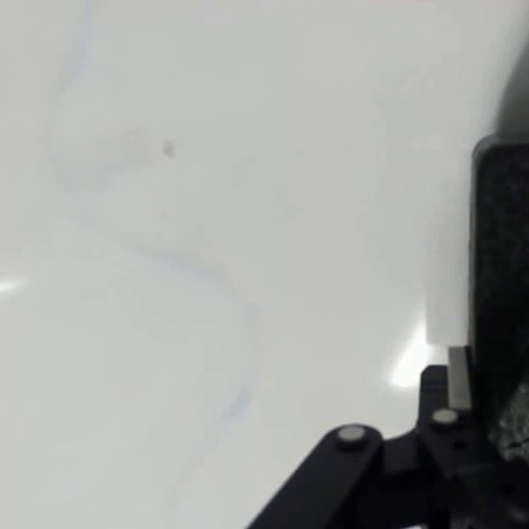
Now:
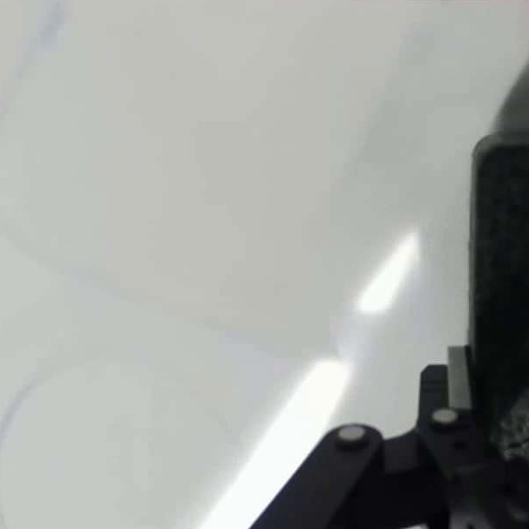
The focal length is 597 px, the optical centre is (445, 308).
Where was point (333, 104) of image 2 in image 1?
hidden
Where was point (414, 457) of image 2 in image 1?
on the gripper
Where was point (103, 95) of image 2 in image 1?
[259, 449]
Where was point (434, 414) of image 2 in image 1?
on the gripper
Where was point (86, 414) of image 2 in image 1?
out of view
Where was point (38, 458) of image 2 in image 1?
out of view
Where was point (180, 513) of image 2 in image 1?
out of view
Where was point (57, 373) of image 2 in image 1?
out of view
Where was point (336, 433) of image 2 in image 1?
on the gripper
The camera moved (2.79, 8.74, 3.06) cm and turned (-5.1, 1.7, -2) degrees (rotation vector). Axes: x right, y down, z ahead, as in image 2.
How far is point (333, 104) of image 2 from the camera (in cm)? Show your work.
Same point in image 1: hidden, so can't triangulate
Depth ≈ 17.0 cm
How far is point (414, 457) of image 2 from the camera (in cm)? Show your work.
Same point in image 1: it moves with the camera, so can't triangulate
Depth ≈ 12.1 cm
